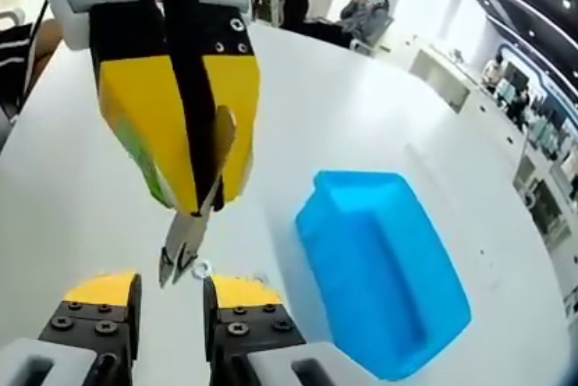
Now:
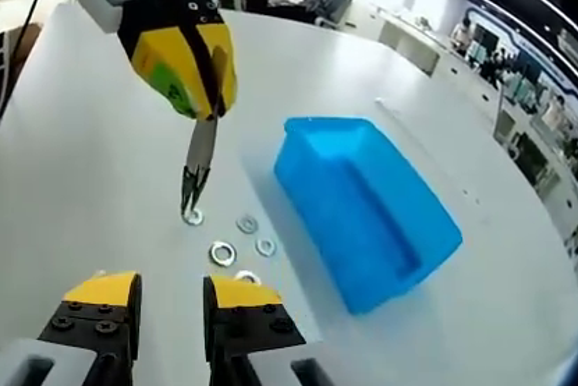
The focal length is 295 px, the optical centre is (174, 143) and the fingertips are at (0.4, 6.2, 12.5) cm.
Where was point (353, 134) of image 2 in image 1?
[381, 189]
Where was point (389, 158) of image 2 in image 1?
[412, 216]
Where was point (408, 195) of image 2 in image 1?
[427, 263]
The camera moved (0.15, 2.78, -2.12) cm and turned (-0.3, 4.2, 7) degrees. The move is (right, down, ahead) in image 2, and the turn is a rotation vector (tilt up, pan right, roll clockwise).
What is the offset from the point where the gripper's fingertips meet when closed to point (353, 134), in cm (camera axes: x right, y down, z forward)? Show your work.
Match in image 1: (381, 189)
Lens distortion: too large to triangulate
Estimated depth ≈ 26.4 cm
Right of the camera ≈ 18.5 cm
Down from the camera ≈ -0.9 cm
From the fingertips = (right, down, depth) − fingertips = (18.5, -0.9, 26.4) − (0.4, 6.2, 12.5) = (18.1, -7.1, 13.9) cm
If I closed now, would that point be between the fingertips? no
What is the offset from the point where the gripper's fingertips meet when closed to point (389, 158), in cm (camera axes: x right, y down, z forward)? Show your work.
Match in image 1: (412, 216)
Lens distortion: too large to triangulate
Estimated depth ≈ 23.4 cm
Right of the camera ≈ 21.3 cm
Down from the camera ≈ 1.5 cm
From the fingertips = (right, down, depth) − fingertips = (21.3, 1.5, 23.4) − (0.4, 6.2, 12.5) = (20.9, -4.7, 10.9) cm
If I closed now, would that point be between the fingertips? no
